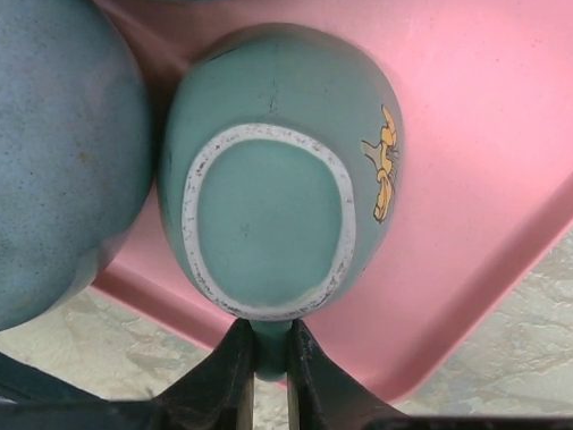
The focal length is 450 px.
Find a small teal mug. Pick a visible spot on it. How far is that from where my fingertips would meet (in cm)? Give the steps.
Where the fingertips would meet: pixel (271, 328), depth ≈ 14.9 cm
Small teal mug: pixel (280, 177), depth ≈ 10.2 cm
Ahead = object depth - fingertip depth = 10.2 - 14.9 = -4.7 cm
Right of the fingertips ≈ 0.3 cm
Down from the fingertips ≈ -4.0 cm
Distance = √(ahead² + right² + down²) = √((-4.7)² + 0.3² + (-4.0)²) = 6.2 cm
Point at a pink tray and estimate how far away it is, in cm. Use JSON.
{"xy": [512, 85], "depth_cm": 14.4}
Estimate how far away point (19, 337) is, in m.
0.196
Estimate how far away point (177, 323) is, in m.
0.181
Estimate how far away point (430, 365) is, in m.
0.184
